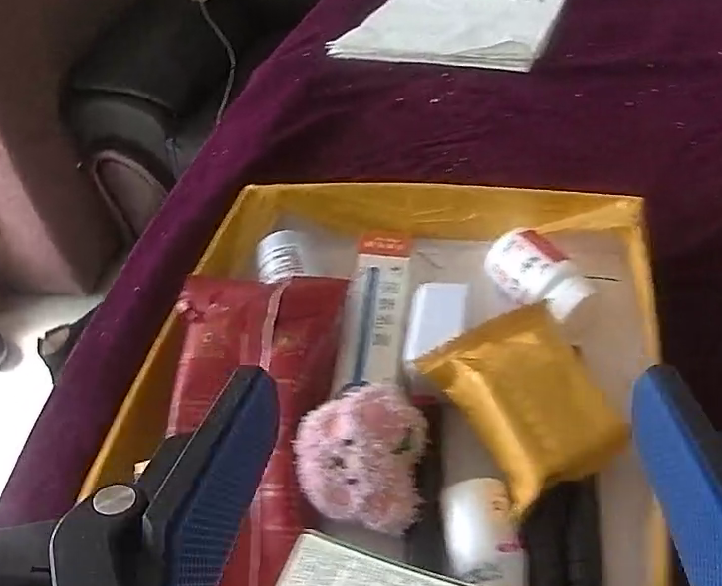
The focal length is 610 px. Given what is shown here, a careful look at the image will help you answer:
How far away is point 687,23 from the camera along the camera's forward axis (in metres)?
0.472

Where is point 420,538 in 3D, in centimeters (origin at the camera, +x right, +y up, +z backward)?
(2.1, -9.7, -22.6)

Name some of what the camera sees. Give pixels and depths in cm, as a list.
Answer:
- yellow-rimmed tray (447,198): 31.9 cm
- folded white paper (452,24): 52.1 cm
- white pill bottle (538,269): 27.7 cm
- red packet (237,344): 26.2 cm
- tube box (378,308): 29.8 cm
- pink plush toy (361,456): 22.0 cm

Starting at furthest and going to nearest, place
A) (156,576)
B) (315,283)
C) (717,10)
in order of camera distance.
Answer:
(717,10)
(315,283)
(156,576)

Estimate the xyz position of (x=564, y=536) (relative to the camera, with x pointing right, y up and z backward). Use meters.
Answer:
(0.073, -0.095, -0.210)

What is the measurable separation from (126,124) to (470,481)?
1195 mm

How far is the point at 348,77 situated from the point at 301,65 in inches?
2.04

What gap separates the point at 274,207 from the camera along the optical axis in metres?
0.343

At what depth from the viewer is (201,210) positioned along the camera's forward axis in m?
0.387

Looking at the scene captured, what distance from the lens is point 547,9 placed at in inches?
20.45

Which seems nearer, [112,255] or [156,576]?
[156,576]

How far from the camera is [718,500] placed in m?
0.073

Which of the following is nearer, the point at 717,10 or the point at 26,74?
the point at 717,10

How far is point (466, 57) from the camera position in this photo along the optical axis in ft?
1.561

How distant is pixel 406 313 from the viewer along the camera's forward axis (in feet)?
0.978

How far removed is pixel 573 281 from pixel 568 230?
37 millimetres

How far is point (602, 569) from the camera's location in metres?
0.204

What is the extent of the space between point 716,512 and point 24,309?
5.571 feet
